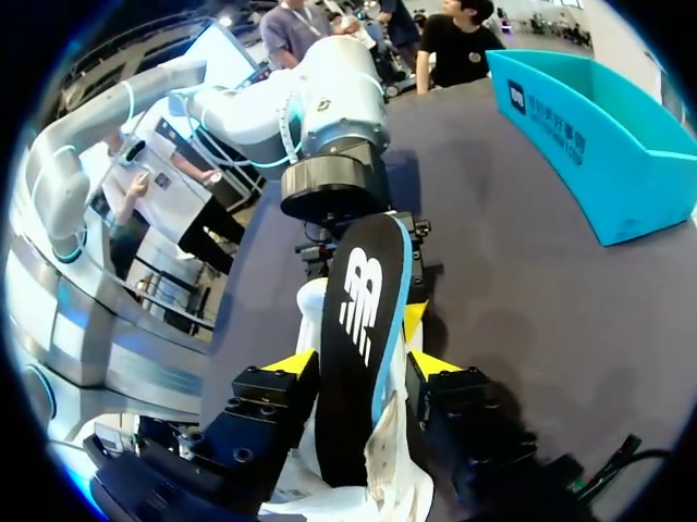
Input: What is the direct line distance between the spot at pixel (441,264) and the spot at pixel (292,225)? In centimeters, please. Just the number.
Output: 29.3
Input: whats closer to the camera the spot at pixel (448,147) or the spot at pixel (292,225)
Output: spot at pixel (448,147)
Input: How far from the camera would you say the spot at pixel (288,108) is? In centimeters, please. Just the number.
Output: 19.8
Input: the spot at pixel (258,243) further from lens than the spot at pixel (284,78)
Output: Yep
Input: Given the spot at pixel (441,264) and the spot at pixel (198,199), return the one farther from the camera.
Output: spot at pixel (198,199)
